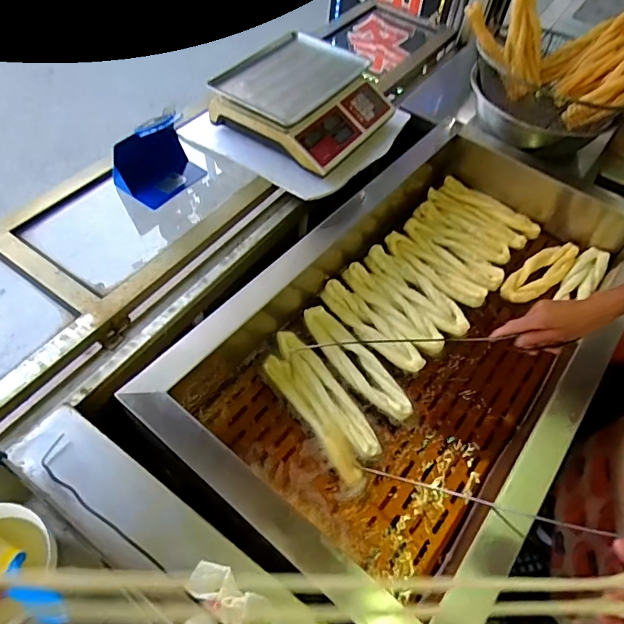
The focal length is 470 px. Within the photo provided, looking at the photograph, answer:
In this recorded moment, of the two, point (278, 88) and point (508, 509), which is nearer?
point (508, 509)

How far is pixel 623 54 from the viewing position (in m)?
1.01

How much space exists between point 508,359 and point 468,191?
0.44 meters

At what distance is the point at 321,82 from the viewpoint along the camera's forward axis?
1.04 meters

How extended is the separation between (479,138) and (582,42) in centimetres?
35.8

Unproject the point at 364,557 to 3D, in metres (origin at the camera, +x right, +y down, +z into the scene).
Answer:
(0.079, 0.368, 0.701)

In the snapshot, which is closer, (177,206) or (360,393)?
(360,393)

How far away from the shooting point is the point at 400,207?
1.11 meters

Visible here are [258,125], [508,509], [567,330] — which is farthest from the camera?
[258,125]

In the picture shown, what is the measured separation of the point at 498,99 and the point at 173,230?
0.81 meters

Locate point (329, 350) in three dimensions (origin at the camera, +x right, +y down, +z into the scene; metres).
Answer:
(0.032, 0.073, 0.885)

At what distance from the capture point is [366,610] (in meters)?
0.56

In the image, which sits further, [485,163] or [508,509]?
[485,163]

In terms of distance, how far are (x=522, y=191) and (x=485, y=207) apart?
0.12 meters

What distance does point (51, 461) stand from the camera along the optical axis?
2.104 feet

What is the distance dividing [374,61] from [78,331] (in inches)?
58.47

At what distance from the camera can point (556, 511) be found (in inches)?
34.87

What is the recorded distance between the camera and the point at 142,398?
676 millimetres

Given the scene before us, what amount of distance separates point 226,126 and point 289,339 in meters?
0.52

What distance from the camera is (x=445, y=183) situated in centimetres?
116.0

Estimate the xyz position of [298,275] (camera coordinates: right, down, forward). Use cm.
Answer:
(-2.7, -7.4, 94.1)

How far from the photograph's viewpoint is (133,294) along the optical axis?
0.82m

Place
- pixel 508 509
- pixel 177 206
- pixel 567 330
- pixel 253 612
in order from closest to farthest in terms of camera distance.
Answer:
1. pixel 253 612
2. pixel 508 509
3. pixel 567 330
4. pixel 177 206
